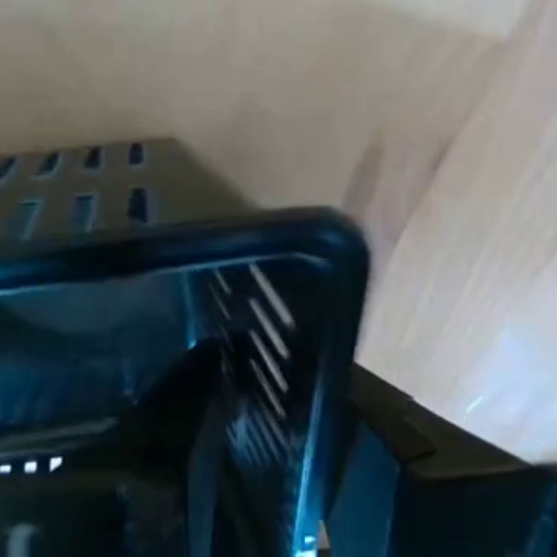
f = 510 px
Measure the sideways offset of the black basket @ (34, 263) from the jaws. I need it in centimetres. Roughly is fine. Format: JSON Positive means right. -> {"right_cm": -3}
